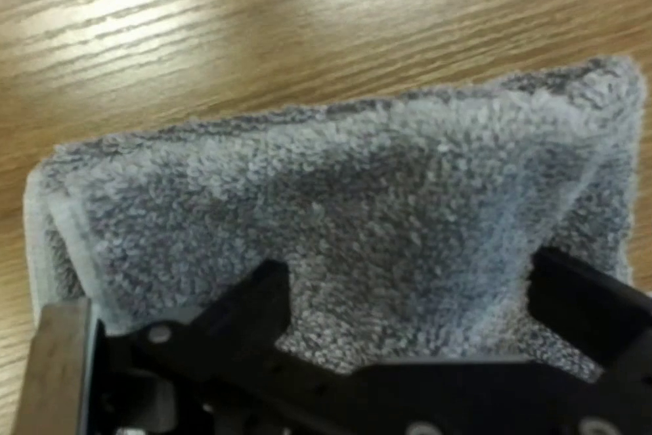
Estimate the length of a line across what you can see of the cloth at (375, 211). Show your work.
Actual span ~ 20.2 cm
Opposite edges: (23, 203), (633, 217)
Span in pixels = sqrt((633 - 23)**2 + (217 - 203)**2) = 610 px
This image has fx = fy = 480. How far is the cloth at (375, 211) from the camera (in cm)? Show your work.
Depth = focal length * actual span / span in pixels = 480 * 20.2 / 610 = 15.9 cm
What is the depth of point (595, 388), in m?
0.077
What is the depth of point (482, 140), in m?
0.147
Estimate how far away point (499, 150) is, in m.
0.149
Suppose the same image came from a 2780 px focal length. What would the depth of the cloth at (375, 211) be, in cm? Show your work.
Depth = focal length * actual span / span in pixels = 2780 * 20.2 / 610 = 92.1 cm
